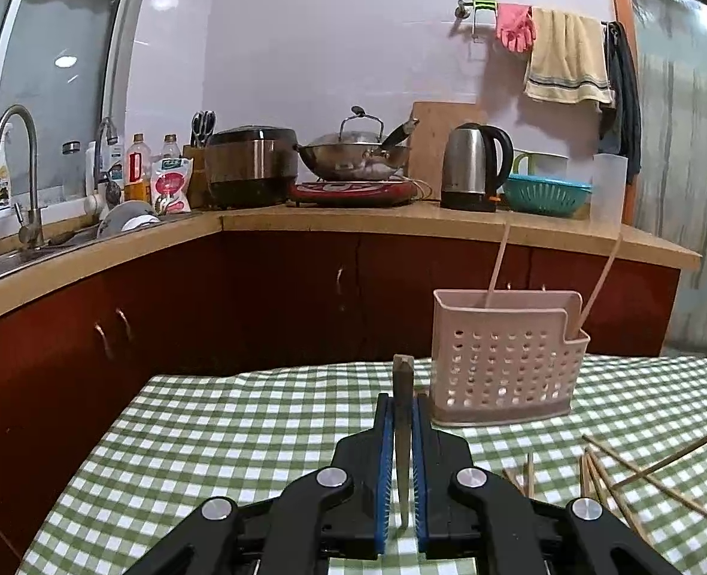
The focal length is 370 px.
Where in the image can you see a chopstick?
(403,438)

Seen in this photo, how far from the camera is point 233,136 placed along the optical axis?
92.4 cm

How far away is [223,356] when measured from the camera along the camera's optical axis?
0.930 meters

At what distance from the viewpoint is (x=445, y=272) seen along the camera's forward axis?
74.6 cm

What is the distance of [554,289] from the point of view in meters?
0.682

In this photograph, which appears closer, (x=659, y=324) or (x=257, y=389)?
(x=257, y=389)

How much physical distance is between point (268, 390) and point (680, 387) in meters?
0.639

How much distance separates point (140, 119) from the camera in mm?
1137

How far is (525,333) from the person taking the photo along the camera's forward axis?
350mm

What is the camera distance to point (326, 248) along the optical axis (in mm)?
815

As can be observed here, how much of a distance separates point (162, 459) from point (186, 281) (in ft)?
1.709

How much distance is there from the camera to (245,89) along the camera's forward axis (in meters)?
1.360

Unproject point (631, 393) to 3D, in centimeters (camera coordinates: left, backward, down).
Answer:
(-40.2, -41.0, 15.0)

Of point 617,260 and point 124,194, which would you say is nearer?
point 617,260

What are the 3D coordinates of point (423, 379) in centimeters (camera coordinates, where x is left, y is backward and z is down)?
(-9.7, -49.8, 12.8)

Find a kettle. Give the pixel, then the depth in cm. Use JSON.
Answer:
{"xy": [475, 168], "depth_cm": 85.8}

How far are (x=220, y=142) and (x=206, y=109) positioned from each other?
0.713m

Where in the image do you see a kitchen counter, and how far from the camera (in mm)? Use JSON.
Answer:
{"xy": [403, 222], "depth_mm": 735}

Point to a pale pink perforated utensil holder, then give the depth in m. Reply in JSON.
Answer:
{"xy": [502, 363], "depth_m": 0.361}

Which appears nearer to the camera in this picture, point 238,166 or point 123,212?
point 123,212

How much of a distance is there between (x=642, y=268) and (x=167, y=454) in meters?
0.882
